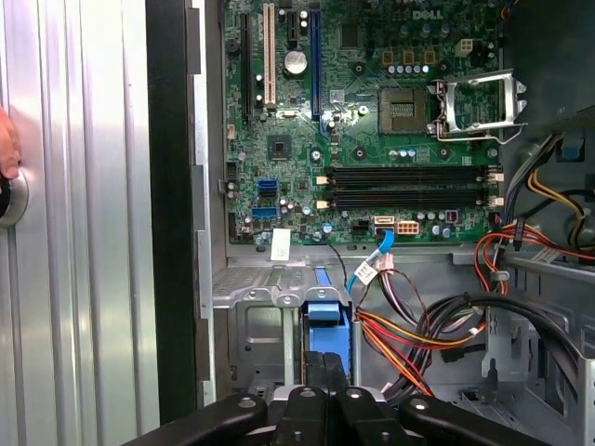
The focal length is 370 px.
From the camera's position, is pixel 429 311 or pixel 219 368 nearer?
pixel 219 368

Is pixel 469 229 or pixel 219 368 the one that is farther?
pixel 469 229

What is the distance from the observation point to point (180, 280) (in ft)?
0.58

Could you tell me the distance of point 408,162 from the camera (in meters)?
0.33

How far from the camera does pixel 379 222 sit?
0.32 meters

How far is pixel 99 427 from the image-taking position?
355 millimetres

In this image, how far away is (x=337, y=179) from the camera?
0.32 metres

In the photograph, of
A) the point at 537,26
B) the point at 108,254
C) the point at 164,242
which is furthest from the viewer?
the point at 108,254

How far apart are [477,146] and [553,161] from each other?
0.08 m

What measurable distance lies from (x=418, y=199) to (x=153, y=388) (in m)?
0.31

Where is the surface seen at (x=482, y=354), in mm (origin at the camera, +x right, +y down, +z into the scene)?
(175, 120, 346)

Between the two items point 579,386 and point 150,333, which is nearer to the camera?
point 579,386

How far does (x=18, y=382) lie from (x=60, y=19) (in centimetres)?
35.0

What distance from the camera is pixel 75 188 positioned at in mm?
347

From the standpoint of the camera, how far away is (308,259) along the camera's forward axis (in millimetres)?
333

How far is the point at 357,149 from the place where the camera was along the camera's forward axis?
0.32 metres

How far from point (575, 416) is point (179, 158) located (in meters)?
0.26

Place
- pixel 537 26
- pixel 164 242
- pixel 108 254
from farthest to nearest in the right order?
pixel 108 254 → pixel 537 26 → pixel 164 242

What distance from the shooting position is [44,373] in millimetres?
353

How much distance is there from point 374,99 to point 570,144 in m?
0.18

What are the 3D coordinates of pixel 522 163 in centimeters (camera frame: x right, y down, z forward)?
(20.3, -5.8, 32.9)

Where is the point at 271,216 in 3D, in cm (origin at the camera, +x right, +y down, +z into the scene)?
(-2.3, -1.0, 32.4)

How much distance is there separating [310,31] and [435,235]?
21.2 centimetres
